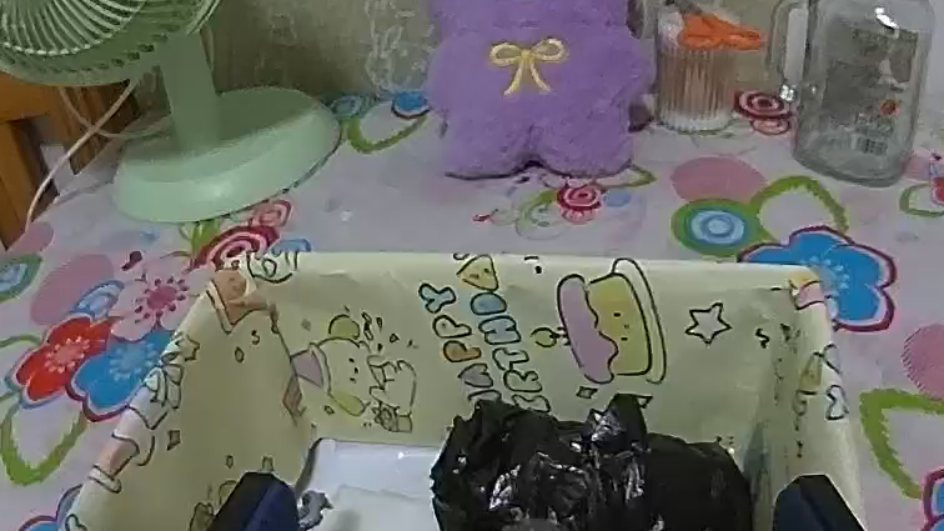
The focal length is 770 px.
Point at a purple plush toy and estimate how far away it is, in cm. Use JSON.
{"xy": [536, 74], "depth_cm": 43.9}
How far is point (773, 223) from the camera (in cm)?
41.9
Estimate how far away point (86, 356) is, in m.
0.367
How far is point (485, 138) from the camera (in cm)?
45.5
